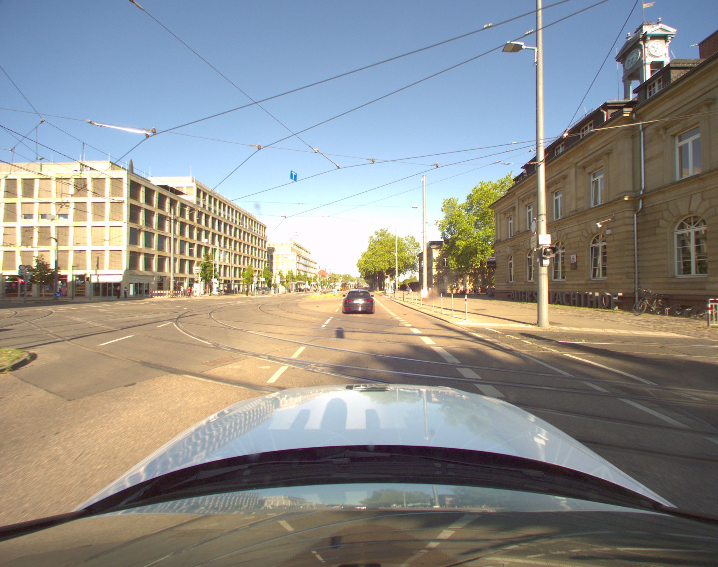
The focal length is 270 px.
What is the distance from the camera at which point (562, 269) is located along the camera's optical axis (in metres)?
19.2

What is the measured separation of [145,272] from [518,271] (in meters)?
54.7

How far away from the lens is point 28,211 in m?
42.1

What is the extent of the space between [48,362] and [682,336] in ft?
52.5

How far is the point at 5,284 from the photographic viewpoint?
4189 centimetres

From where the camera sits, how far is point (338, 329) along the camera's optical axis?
9727 millimetres

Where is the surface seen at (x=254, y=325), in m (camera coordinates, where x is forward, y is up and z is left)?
(10.75, -1.72, 4.36)

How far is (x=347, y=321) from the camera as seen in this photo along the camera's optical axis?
39.2 ft

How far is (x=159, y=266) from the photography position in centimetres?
4852

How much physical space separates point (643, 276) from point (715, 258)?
2.94 meters

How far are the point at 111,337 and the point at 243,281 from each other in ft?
214

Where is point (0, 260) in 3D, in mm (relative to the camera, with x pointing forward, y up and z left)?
(41707, 3286, 56403)

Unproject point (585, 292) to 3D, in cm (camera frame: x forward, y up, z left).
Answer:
(1614, -64, -1331)

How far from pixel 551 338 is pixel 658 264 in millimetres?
10695

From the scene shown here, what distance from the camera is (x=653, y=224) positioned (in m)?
13.2

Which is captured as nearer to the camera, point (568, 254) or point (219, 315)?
point (219, 315)

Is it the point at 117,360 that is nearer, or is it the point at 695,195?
the point at 117,360

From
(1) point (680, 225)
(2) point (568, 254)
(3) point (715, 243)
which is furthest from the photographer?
(2) point (568, 254)

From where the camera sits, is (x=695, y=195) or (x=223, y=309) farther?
(x=223, y=309)

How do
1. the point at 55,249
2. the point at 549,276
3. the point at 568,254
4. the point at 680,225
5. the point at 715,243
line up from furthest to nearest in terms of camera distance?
1. the point at 55,249
2. the point at 549,276
3. the point at 568,254
4. the point at 680,225
5. the point at 715,243

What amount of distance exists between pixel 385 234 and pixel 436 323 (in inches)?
2706

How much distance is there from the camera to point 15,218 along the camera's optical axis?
1653 inches

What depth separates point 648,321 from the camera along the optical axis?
10239 mm
